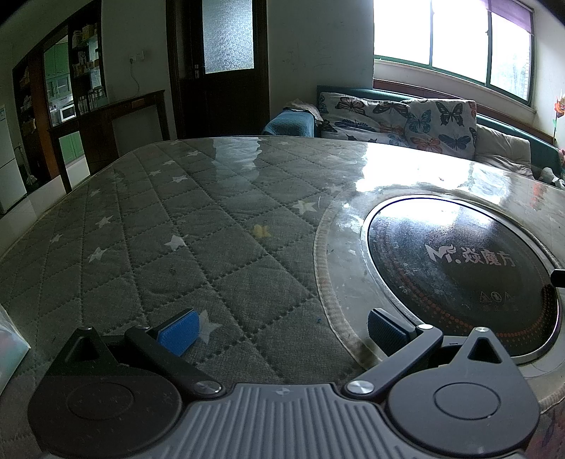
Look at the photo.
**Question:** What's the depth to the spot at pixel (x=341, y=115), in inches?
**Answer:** The spot at pixel (x=341, y=115) sits about 59.6 in away.

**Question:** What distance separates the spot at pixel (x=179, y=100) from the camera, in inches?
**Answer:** The camera is 74.0 in from the spot at pixel (x=179, y=100).

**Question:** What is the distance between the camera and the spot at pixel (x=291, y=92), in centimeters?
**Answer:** Estimated at 172.0 cm.

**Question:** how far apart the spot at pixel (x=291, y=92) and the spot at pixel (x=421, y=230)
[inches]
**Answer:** Estimated: 73.8 in.

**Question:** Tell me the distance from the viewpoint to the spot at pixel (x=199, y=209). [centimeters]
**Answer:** About 27.1 cm.

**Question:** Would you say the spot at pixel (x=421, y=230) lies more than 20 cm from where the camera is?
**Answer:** Yes

